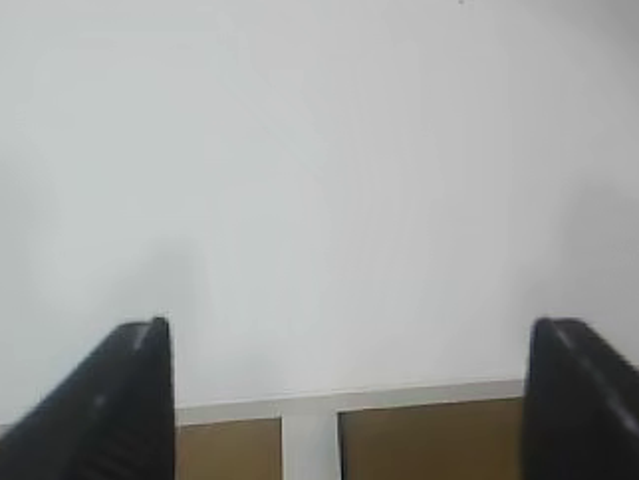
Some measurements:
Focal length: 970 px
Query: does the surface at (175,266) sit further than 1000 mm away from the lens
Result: Nope.
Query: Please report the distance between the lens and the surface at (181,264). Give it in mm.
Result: 390 mm.
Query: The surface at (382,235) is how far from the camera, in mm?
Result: 388 mm.
